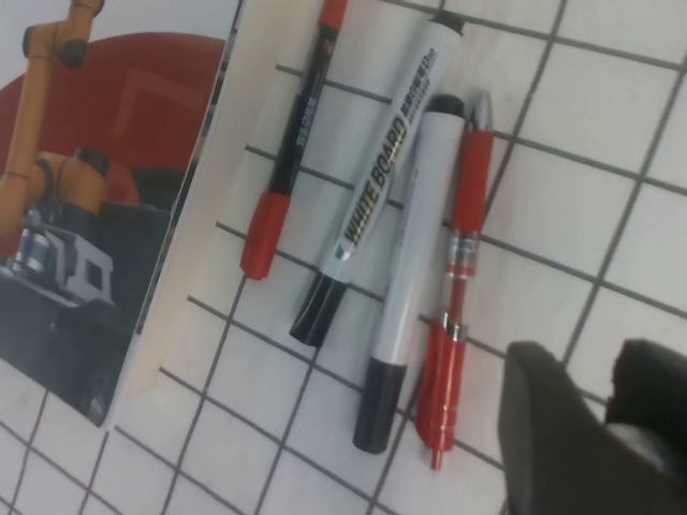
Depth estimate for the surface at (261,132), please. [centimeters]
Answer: 30.5 cm
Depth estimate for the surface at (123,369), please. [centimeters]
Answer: 29.5 cm
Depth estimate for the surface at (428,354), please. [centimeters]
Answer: 26.5 cm
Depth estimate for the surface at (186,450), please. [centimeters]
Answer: 32.5 cm
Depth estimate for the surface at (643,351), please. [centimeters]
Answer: 10.6 cm
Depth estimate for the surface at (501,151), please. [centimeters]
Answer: 25.9 cm
